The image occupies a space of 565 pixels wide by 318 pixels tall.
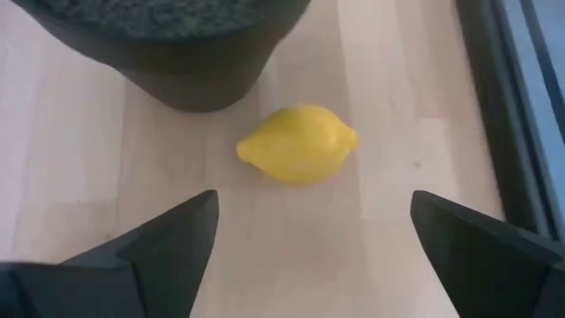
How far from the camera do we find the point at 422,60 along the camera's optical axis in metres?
0.22

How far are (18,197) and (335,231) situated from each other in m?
0.18

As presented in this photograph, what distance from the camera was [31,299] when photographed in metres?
0.04

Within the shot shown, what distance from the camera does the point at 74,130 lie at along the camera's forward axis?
6.48 inches

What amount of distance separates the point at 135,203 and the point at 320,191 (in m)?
0.11

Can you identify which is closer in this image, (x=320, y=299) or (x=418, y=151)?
(x=320, y=299)

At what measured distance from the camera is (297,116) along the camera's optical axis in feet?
0.50

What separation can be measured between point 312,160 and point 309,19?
0.12m

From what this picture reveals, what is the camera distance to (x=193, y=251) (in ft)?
0.27

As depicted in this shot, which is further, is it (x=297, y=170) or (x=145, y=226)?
(x=297, y=170)

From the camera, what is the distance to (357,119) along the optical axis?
7.92 inches

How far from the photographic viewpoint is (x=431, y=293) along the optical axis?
17.8 cm

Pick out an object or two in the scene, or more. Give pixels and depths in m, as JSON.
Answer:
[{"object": "loose lemon", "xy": [299, 143], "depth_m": 0.150}]

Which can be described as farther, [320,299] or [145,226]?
[320,299]

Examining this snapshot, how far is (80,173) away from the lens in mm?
160

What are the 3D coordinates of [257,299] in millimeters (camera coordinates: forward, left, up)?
(160, 14, -79)

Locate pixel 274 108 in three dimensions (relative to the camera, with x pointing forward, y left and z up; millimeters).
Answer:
(191, 5, 34)

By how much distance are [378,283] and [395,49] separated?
0.563 feet
